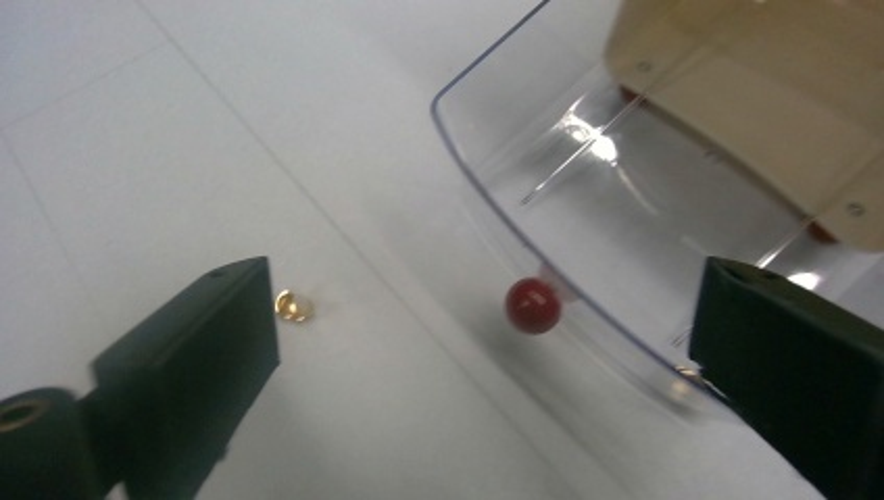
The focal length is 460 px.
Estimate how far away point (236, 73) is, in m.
0.228
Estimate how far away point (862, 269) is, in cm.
16.7
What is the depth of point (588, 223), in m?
0.181
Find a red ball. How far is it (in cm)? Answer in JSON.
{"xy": [532, 301], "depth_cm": 13.3}
